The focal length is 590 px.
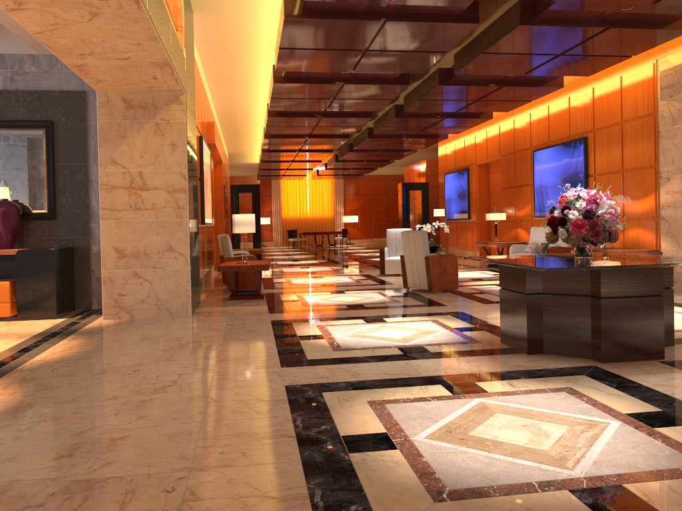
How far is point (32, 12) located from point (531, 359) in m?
4.63

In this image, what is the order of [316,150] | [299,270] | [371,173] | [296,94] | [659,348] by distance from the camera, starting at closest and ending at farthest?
1. [659,348]
2. [296,94]
3. [299,270]
4. [316,150]
5. [371,173]

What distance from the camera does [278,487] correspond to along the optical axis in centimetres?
246

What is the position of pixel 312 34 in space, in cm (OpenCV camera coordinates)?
(-33, -227, 681)

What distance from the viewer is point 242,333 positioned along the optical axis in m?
5.99

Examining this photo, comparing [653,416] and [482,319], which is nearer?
[653,416]

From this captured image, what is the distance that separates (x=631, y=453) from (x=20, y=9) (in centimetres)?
487

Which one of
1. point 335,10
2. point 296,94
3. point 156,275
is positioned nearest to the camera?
point 335,10

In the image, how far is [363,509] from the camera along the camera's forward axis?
2.25 metres

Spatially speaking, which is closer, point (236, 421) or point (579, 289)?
point (236, 421)

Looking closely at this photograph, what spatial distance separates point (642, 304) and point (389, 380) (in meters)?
2.04

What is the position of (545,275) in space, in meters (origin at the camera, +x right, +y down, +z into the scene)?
(1.65, 0.35, 4.76)

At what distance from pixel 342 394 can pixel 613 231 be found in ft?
9.54

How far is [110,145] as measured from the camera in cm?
706

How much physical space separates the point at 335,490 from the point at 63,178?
272 inches

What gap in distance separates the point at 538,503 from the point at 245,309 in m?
5.86

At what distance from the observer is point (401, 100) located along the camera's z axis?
14787 mm

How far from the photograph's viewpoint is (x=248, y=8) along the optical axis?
27.4 ft

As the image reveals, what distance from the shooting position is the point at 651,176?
29.8 feet

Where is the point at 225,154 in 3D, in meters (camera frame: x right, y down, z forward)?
(-4.20, -2.84, 21.47)

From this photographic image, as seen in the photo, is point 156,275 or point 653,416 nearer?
point 653,416

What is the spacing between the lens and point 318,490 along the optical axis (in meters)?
2.42

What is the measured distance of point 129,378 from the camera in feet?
14.1
